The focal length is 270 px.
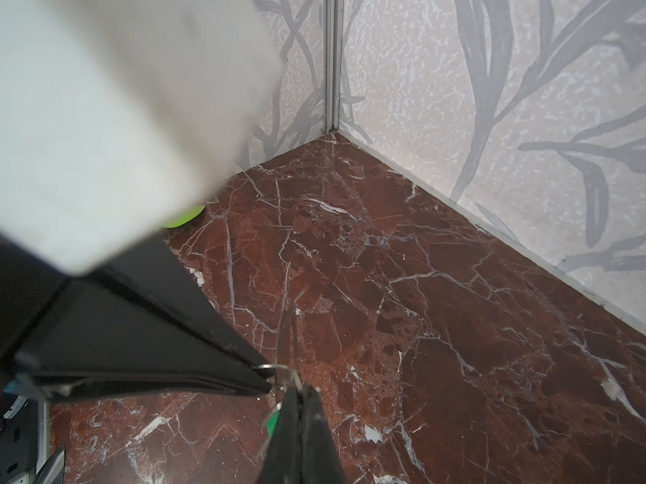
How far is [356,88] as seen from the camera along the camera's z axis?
0.681 meters

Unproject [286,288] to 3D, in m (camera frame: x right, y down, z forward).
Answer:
(-0.064, 0.072, 0.446)

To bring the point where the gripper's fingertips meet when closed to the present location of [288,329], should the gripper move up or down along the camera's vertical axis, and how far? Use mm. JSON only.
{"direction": "down", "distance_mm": 70}

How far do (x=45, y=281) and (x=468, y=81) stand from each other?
0.582m

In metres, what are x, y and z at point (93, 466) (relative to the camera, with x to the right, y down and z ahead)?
(-0.271, 0.247, 0.294)

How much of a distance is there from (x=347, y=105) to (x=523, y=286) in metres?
0.549

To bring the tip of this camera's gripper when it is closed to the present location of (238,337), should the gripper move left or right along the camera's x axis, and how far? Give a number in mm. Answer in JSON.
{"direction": "left", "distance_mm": 22}

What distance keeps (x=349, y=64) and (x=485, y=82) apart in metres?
0.323

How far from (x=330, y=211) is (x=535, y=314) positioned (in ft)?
1.170

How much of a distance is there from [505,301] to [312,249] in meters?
0.305

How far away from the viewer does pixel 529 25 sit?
1.294 feet

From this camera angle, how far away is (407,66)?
0.554 m

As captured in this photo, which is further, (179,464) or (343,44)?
(343,44)

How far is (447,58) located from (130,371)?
59.5 centimetres

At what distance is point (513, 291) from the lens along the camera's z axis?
0.445 metres

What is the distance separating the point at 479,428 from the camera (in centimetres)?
33.2

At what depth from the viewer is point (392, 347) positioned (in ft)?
1.273

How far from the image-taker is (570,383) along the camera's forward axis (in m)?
0.365

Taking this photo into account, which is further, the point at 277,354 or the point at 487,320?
the point at 487,320

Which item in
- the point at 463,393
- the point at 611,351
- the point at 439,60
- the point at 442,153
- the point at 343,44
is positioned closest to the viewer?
the point at 463,393

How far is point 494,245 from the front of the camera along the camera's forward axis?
50.0 centimetres

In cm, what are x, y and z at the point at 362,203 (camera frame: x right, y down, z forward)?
(7.7, -7.4, 57.2)

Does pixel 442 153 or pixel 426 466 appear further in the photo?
pixel 442 153

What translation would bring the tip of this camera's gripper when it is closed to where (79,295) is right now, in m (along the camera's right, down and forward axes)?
(-0.051, -0.039, -0.030)

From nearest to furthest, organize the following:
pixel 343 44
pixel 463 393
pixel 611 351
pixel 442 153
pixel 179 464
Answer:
pixel 179 464 → pixel 463 393 → pixel 611 351 → pixel 442 153 → pixel 343 44

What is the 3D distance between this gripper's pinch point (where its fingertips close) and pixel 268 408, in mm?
290

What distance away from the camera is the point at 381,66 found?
0.598 meters
